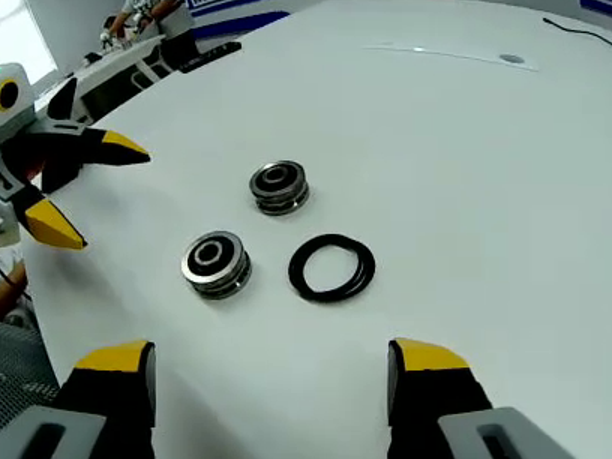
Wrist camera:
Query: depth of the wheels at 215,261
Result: 0.177 meters
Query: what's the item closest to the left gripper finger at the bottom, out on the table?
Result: a grooved metal wheel or bearing
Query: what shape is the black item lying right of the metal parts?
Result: a round ring
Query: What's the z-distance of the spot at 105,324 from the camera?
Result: 0.180 meters
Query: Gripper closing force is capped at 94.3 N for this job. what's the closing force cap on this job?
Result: The closing force is capped at 94.3 N.
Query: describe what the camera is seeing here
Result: A gripper's two yellow-and-black fingers face a white table holding two grooved metal wheels and a black ring, with another yellow-tipped gripper at the left.
